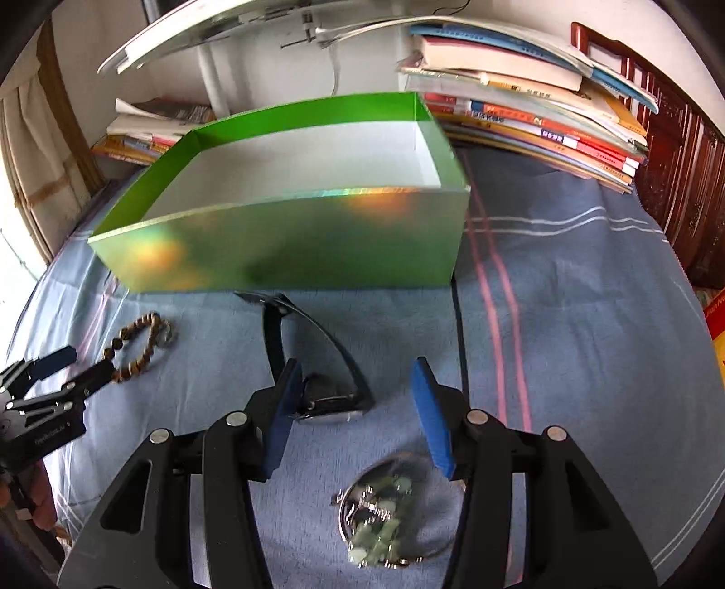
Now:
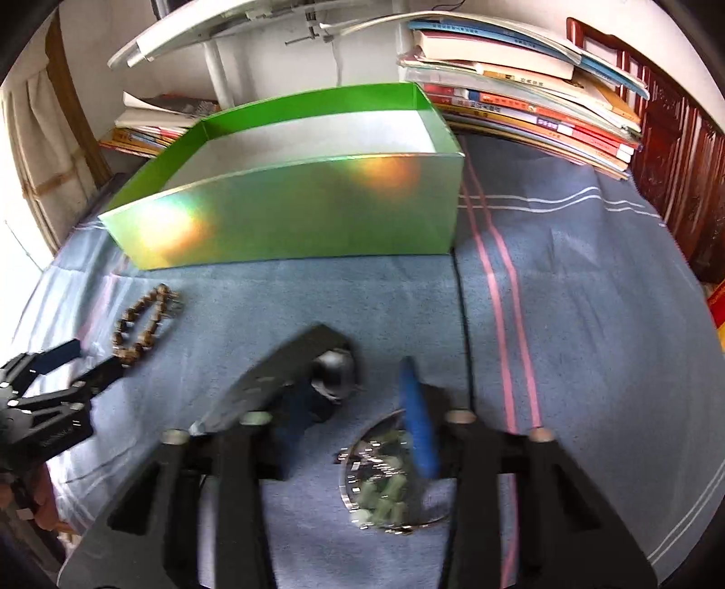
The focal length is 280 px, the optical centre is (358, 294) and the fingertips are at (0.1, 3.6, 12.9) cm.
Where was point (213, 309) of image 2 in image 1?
[207, 341]
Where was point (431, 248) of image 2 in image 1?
[431, 281]
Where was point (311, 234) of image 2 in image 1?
[307, 265]
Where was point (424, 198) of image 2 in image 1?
[425, 232]
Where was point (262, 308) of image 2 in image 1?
[255, 343]
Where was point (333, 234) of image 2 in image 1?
[330, 266]
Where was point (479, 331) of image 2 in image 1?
[478, 373]
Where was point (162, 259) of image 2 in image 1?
[154, 283]
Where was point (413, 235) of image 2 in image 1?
[413, 268]
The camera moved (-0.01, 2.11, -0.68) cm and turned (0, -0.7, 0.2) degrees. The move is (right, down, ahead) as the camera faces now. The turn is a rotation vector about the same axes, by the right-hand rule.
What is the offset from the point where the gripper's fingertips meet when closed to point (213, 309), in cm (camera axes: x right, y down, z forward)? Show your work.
Same point in image 1: (207, 341)
Lens distortion: too large to triangulate
Depth by eye ≈ 17.1 cm
Right of the camera ≈ -9.8 cm
Down from the camera ≈ 1.0 cm
From the fingertips = (right, down, depth) − fingertips = (-9.8, 1.0, 17.1) − (0.1, 3.6, 12.9) = (-9.9, -2.6, 4.2) cm
If I closed now, would that point be between the fingertips? no
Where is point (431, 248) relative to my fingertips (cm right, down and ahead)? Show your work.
Same point in image 1: (431, 281)
Lens distortion: small
Corrected for the turn = (431, 281) rotated by (0, 0.7, -0.2) degrees = (435, 281)
Parallax in y = 281 − 248 = 33 px
Pixels from centre = 281 − 294 = -13 px
Depth = (focal length × move down − pixels from centre × move ahead) / parallax = (280 × 2.11 − (-13) × (-0.68)) / 33 = (590.8 − 8.84) / 33 = 581.96 / 33 = 17.6 cm
Right of the camera ≈ 4.7 cm
Down from the camera ≈ -3.0 cm
From the fingertips = (right, down, depth) − fingertips = (4.7, -3.0, 17.6) − (0.1, 3.6, 12.9) = (4.6, -6.6, 4.7) cm
If I closed now, would that point be between the fingertips? no
